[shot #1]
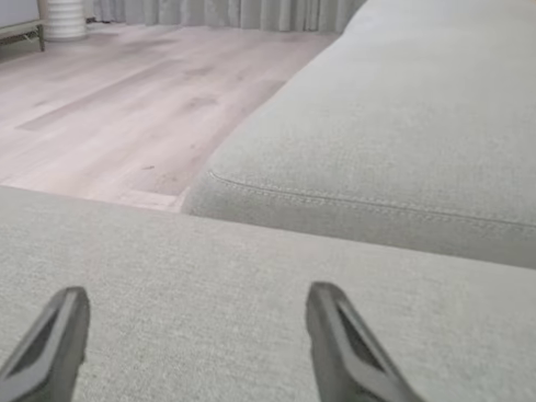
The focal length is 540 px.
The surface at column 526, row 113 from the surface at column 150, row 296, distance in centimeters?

49.1 centimetres

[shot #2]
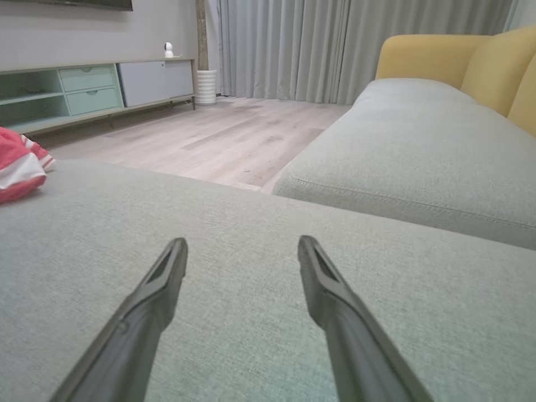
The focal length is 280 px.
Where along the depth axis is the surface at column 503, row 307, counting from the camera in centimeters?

18.9 centimetres

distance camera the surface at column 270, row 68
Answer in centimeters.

366.5 centimetres

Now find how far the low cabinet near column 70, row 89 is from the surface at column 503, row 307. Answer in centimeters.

231.1 centimetres

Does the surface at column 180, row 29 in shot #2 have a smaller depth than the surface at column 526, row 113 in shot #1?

Nope

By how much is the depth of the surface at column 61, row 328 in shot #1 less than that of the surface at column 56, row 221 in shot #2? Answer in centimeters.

16.8 centimetres

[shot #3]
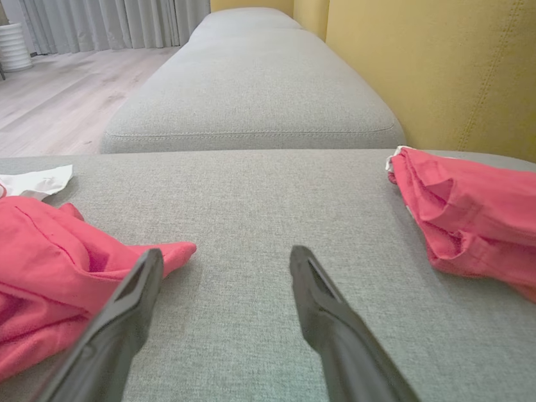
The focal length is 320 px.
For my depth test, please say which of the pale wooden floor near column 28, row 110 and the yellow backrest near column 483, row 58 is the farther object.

The pale wooden floor

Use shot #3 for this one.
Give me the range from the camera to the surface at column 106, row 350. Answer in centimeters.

6.3 centimetres

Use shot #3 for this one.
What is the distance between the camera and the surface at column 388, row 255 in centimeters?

23.0 centimetres

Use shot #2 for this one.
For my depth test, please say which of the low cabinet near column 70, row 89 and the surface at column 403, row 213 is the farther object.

The low cabinet near column 70, row 89

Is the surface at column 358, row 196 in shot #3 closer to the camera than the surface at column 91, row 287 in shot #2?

Nope

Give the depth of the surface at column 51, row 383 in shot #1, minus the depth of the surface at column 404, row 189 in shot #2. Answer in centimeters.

-38.1 centimetres

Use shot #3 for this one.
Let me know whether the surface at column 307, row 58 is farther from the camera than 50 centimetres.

Yep

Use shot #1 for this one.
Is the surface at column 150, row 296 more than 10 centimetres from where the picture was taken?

Yep

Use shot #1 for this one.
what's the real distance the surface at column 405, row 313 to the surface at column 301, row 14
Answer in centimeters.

359.5 centimetres

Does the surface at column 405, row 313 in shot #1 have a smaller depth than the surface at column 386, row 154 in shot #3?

Yep

